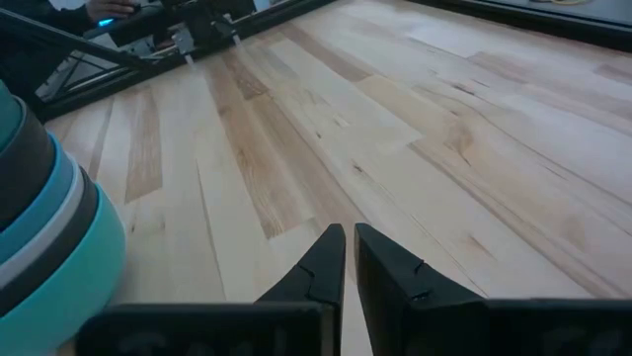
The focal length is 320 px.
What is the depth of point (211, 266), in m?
0.263
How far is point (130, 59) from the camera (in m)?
0.631
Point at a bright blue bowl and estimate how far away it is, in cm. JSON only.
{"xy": [34, 218], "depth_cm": 18.1}
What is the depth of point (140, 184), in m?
0.379
